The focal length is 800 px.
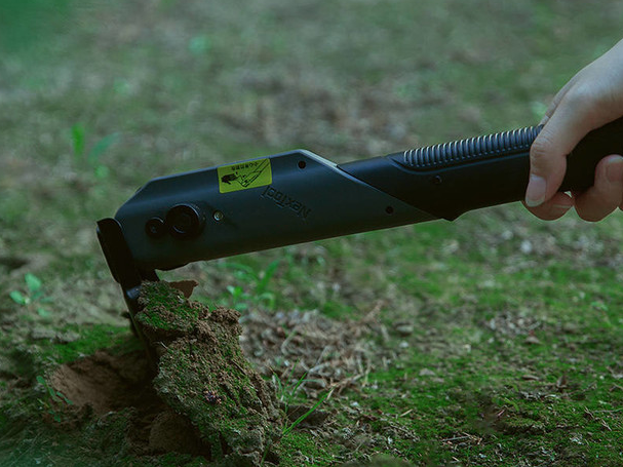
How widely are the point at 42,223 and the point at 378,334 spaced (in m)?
1.26

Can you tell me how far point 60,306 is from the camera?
2.29 meters

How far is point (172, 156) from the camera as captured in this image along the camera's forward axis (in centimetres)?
315

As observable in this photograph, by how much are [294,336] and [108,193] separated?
1.06 metres

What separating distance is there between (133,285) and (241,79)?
6.73 ft

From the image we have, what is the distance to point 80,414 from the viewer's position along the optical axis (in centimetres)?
184

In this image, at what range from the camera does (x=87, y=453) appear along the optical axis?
1751 millimetres

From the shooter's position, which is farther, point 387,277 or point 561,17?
point 561,17

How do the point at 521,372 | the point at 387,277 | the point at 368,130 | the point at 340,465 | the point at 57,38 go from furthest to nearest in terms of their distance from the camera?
1. the point at 57,38
2. the point at 368,130
3. the point at 387,277
4. the point at 521,372
5. the point at 340,465

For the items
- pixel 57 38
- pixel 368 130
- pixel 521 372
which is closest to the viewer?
pixel 521 372

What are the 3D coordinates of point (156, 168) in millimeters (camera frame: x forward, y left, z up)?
(3074, 596, 249)

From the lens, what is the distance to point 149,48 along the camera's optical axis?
13.1ft

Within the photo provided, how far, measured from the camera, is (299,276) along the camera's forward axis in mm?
2553

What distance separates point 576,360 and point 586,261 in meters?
0.59

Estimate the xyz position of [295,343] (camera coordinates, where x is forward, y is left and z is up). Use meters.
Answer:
(2.23, 0.05, -0.30)

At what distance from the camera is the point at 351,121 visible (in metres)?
3.39

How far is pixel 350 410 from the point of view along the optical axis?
1924 mm

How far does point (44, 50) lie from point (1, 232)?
1.37m

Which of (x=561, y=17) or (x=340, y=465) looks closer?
(x=340, y=465)

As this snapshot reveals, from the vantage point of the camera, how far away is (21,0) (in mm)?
1485

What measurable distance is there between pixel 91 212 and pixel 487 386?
1.53 m

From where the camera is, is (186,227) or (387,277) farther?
(387,277)

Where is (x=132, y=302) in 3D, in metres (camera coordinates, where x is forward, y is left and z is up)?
(1.82, 0.41, -0.16)
